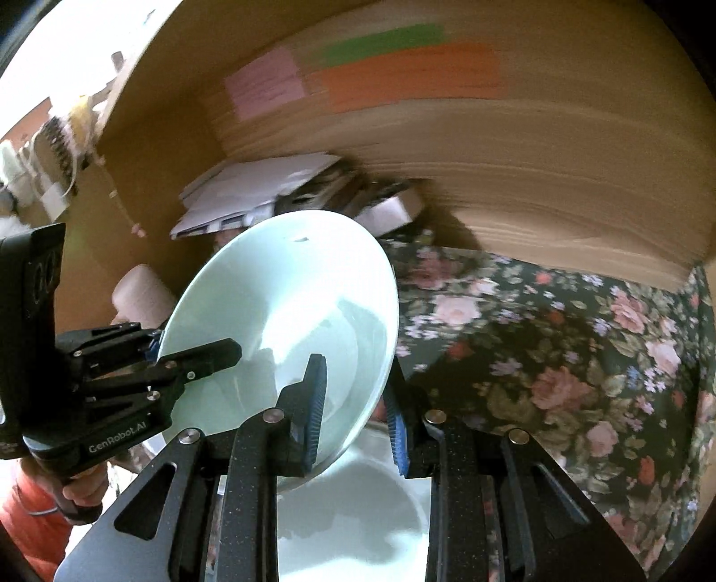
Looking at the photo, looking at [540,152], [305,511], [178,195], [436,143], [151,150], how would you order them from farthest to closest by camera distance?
[178,195] > [151,150] > [436,143] > [540,152] > [305,511]

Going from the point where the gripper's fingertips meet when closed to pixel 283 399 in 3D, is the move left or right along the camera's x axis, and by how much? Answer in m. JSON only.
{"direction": "left", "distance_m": 0.024}

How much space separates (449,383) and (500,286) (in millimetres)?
145

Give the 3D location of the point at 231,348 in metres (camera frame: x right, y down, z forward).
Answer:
(-0.072, 0.031, 0.153)

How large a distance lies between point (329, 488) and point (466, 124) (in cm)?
37.3

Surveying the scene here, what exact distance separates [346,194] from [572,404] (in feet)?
1.099

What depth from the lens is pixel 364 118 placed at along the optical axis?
287mm

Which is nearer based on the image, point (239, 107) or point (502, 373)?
point (502, 373)

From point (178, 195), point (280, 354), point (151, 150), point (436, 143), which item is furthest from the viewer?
point (178, 195)

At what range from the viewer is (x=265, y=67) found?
0.883 ft

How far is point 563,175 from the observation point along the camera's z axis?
211 mm

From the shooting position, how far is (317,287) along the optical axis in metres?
0.159

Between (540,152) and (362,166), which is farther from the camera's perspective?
(362,166)

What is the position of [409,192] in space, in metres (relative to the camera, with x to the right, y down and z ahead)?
(0.069, -0.124, 0.308)

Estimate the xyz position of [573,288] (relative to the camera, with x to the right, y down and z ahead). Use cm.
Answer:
(27.0, -1.0, 25.5)

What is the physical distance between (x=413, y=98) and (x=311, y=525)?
42.0cm

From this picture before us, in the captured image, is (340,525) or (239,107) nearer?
(340,525)

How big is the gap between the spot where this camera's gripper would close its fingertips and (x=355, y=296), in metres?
0.039

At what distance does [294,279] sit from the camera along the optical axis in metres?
0.163

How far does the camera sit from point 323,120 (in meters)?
0.311

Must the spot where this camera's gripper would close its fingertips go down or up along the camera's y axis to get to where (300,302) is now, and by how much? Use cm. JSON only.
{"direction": "up", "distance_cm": 3.3}

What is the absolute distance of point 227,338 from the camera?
0.155 meters

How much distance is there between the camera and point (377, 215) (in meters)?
0.299

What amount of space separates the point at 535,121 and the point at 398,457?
0.305 meters

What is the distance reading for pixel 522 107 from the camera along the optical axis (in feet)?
0.611

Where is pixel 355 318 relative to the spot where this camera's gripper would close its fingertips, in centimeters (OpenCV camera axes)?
(0.1, -2.6, 1.3)

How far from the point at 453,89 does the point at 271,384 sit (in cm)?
30.9
